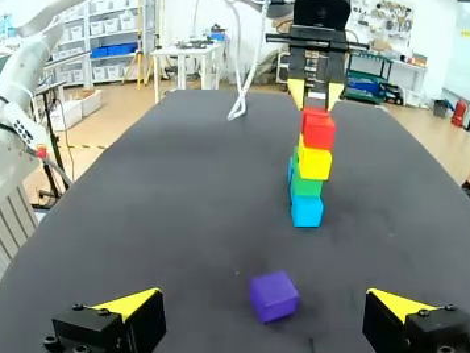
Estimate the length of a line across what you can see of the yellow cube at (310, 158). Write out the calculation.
Actual size ≈ 3.6 cm
Edge pixels: (298, 158), (331, 158)
Apparent size = 331 - 298 = 33 px
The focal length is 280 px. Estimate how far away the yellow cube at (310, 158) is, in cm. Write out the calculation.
Distance from the camera = focal length · actual size / apparent size = 280 · 3.6 / 33 = 30.5 cm
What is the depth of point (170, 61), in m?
3.735
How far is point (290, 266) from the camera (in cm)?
27.6
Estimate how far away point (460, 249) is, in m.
0.311
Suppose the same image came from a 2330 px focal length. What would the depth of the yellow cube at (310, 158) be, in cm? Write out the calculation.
Distance from the camera = focal length · actual size / apparent size = 2330 · 3.6 / 33 = 254.2 cm
